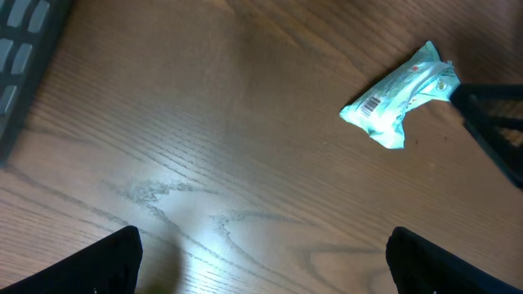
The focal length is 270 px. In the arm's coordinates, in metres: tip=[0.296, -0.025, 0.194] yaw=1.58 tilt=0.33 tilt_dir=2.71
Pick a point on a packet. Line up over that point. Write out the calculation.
Packet: pixel (423, 81)
Where the gripper would land: (235, 148)
Offset right in the picture ≈ 0.184 m
Offset up in the picture ≈ 0.074 m
Picture right, in the arm's axes = (cos(yaw), sin(yaw)) = (cos(1.58), sin(1.58)) = (-0.009, 1.000)
Picture up, in the arm's axes = (-sin(yaw), cos(yaw)) = (-1.000, -0.009)
Move = offset right × picture right + offset up × picture up = 0.184 × (-0.009, 1.000) + 0.074 × (-1.000, -0.009) = (-0.076, 0.183) m
Goal = tip + move = (0.296, -0.025) + (-0.076, 0.183) = (0.220, 0.158) m
Length of the move = √((-0.076)² + 0.183²) = 0.198 m
Lined up before moving (within 0.02 m)? 0.198 ≥ 0.02, so no
